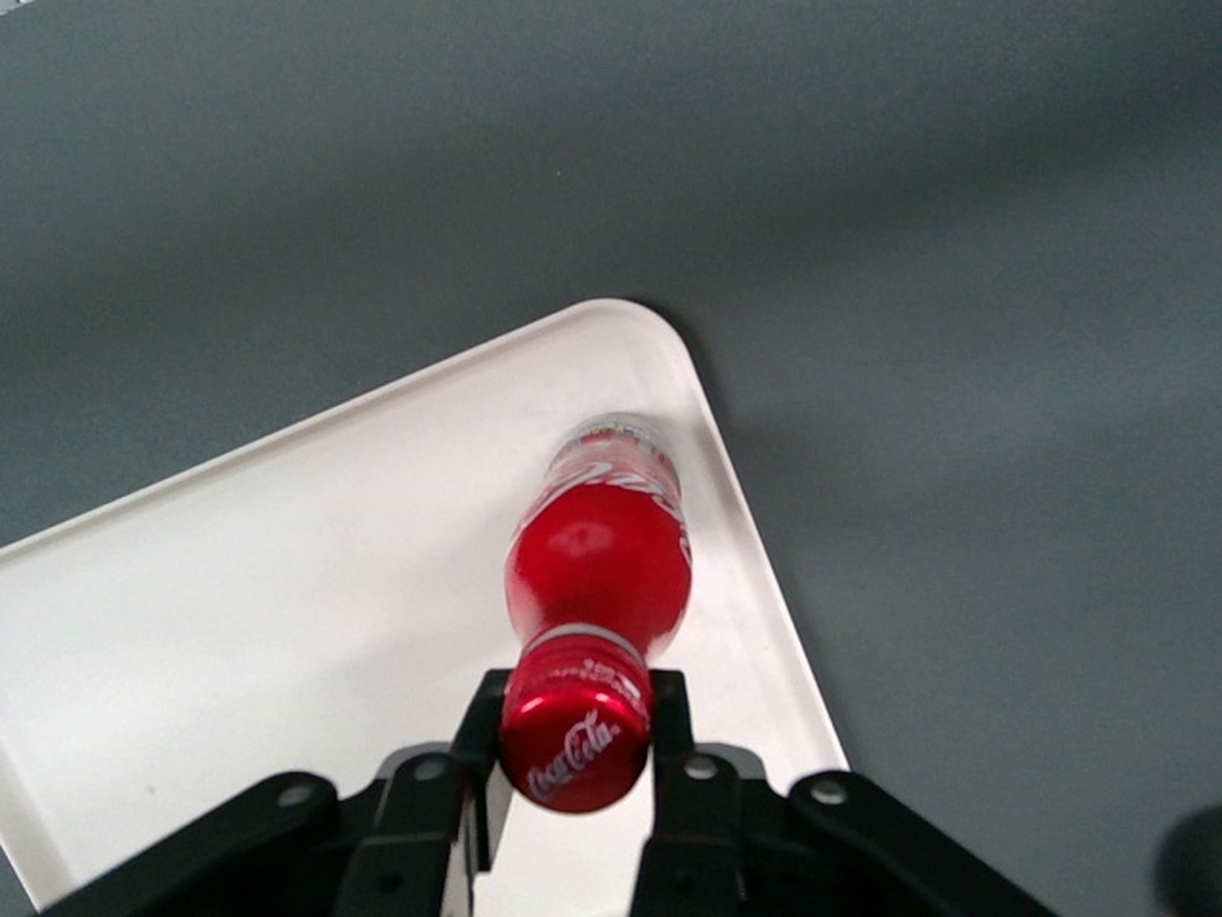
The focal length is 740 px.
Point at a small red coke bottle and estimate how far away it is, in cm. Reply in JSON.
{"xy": [596, 554], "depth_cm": 17.3}
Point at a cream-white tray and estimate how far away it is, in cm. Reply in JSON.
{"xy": [249, 631], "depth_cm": 32.3}
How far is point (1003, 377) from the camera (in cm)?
29.6
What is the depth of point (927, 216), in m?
0.288
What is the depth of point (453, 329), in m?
0.302
